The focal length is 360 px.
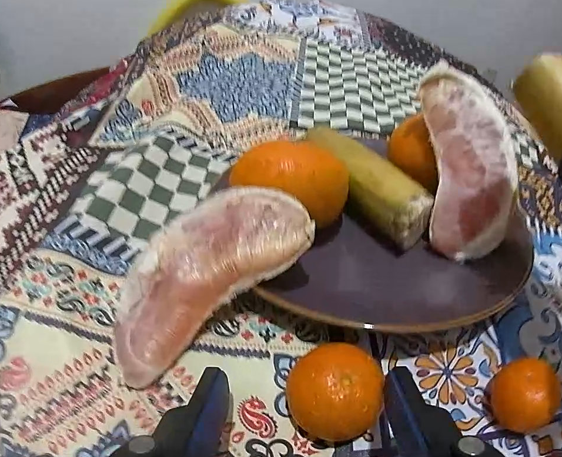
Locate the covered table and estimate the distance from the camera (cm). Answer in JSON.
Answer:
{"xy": [14, 287], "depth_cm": 13.5}

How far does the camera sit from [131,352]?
0.13 m

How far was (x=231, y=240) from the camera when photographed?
147mm

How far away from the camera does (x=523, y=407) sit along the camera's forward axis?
0.11 m

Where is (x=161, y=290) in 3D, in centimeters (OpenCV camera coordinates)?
(-4.9, 2.4, 13.9)

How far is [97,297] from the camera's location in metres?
0.15

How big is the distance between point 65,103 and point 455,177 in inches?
31.47

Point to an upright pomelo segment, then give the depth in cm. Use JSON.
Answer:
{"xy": [469, 187], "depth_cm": 17.6}

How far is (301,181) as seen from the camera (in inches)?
6.84

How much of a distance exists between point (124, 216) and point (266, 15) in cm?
37.6

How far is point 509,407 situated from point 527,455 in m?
0.03

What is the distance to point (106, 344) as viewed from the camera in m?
0.14

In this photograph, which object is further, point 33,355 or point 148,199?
point 148,199

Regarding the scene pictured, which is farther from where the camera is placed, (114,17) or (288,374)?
(114,17)

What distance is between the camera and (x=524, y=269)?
0.15 metres

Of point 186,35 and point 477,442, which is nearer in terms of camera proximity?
point 477,442

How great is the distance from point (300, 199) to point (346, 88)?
0.752 ft

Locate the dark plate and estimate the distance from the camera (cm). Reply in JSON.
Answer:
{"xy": [367, 282], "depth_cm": 17.3}

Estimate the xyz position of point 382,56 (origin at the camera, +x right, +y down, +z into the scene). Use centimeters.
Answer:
(12.4, -22.5, 41.6)

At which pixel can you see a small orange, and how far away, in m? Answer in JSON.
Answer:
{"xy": [525, 393], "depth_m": 0.110}

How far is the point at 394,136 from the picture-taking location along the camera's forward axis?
8.97 inches
